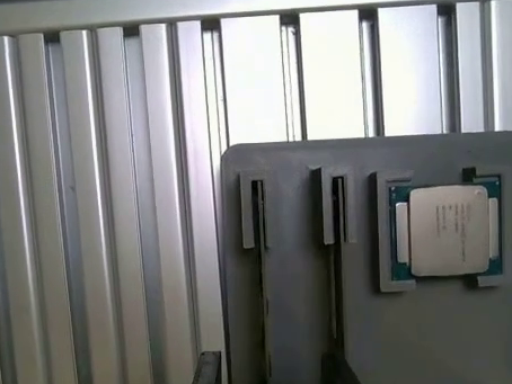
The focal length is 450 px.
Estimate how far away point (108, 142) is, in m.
0.225
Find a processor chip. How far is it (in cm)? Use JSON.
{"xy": [448, 215], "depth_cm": 20.6}
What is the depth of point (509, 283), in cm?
22.1
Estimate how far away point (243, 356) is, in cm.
22.6
